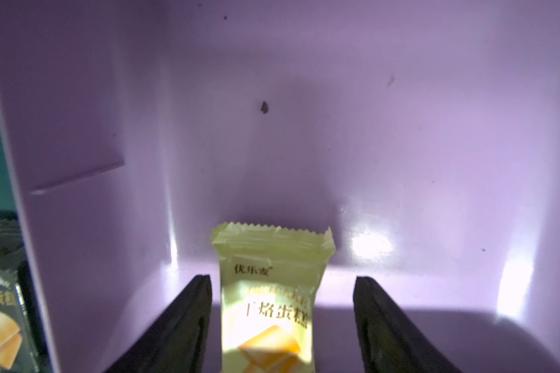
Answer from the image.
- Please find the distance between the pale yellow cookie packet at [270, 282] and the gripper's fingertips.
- It measures 0.8 cm.
